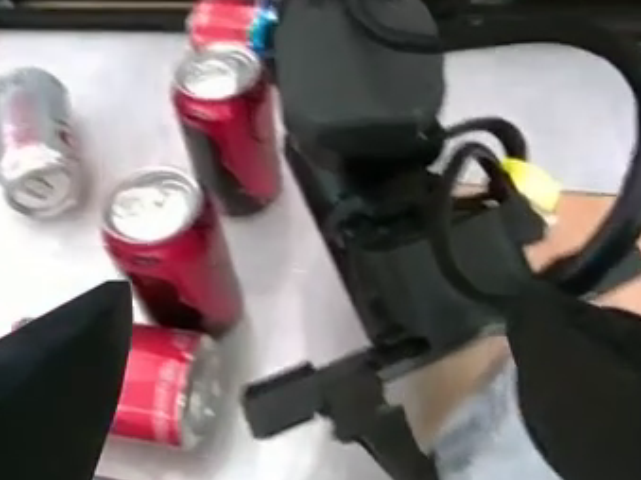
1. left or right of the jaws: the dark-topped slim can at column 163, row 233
Left, as far as I can tell.
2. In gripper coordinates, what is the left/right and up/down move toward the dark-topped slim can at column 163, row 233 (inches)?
You'd move 2.4 inches left and 2.7 inches down.
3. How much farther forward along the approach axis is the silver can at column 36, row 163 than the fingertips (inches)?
13.1 inches along the approach axis.
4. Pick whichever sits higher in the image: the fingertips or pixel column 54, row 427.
The fingertips are higher in the image.
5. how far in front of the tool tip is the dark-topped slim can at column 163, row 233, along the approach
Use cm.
Around 19.4 centimetres forward.
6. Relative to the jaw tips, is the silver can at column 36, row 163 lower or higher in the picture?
The silver can at column 36, row 163 is higher in the picture.
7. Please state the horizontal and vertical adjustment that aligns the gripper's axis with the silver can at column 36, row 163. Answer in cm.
You'd move 17.4 centimetres left and 7.3 centimetres down.
